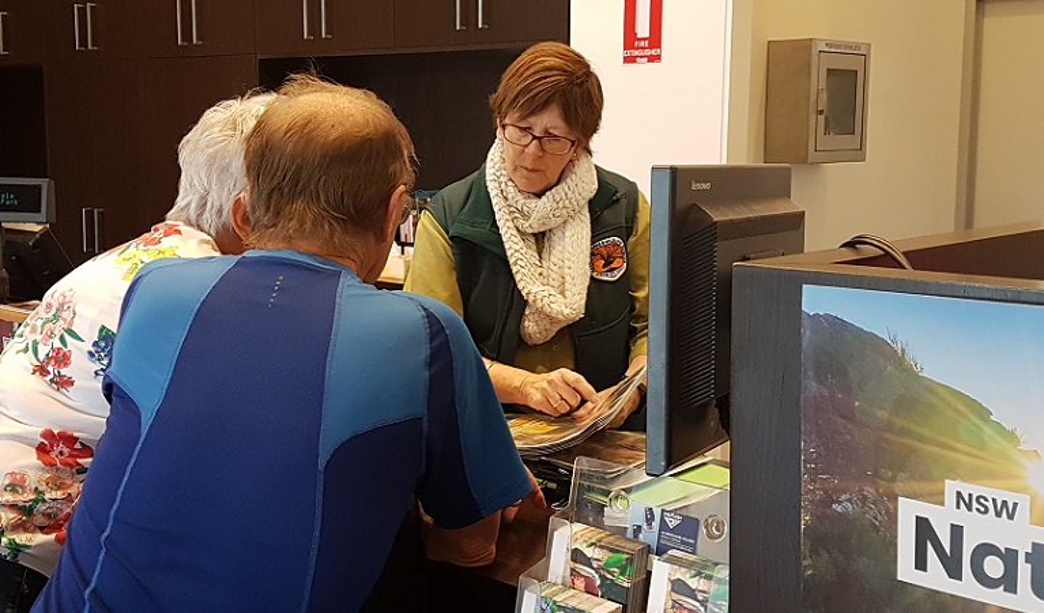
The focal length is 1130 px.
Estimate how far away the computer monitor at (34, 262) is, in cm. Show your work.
Edges: (38, 224), (38, 300)
Physical size: about 23.9 cm
Size in the image = 300 - 224 = 76 px
Distance from the camera = focal length * physical size / size in the image = 1130 * 23.9 / 76 = 355.4 cm
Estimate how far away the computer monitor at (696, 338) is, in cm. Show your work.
Edges: (671, 166), (663, 475)
Physical size: about 34.9 cm
Size in the image = sqrt((671 - 663)^2 + (475 - 166)^2) = 309 px
Distance from the camera = focal length * physical size / size in the image = 1130 * 34.9 / 309 = 127.6 cm
